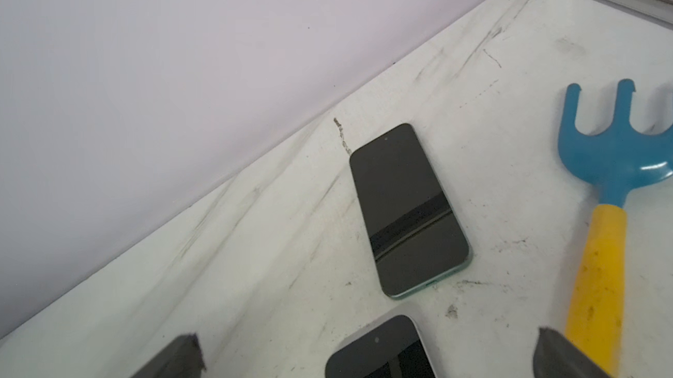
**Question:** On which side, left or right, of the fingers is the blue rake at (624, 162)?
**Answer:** Right

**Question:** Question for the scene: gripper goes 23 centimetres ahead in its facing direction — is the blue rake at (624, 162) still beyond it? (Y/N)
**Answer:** N

